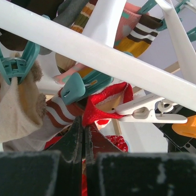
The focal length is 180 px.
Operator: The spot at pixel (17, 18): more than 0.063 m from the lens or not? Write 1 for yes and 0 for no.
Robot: 1
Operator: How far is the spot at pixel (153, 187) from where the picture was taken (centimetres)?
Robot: 3.1
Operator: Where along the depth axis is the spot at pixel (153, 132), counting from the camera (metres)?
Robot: 0.903
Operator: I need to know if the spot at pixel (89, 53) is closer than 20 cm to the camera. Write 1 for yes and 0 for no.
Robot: 1
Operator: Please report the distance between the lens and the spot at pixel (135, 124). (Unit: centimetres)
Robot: 84.0
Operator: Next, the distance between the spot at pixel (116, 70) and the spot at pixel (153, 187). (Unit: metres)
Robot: 0.091
